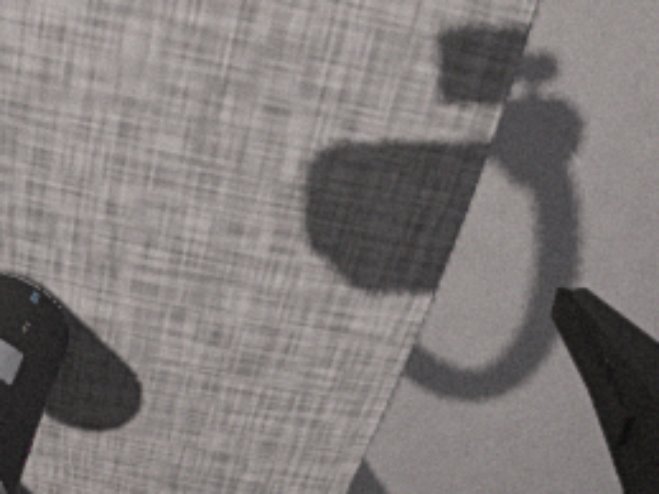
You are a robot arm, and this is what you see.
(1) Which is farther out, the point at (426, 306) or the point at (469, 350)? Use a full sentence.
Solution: Ranking the point at (426, 306) and the point at (469, 350) by depth, the farther comes out as the point at (469, 350).
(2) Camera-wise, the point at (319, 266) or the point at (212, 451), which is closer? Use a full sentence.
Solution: Between the point at (319, 266) and the point at (212, 451), the one closer to the camera is the point at (319, 266).
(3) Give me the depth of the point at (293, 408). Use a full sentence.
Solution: The distance from the camera to the point at (293, 408) is 15.8 inches.
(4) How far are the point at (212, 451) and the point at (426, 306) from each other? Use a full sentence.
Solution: distance from the point at (212, 451) to the point at (426, 306) is roughly 6.1 inches
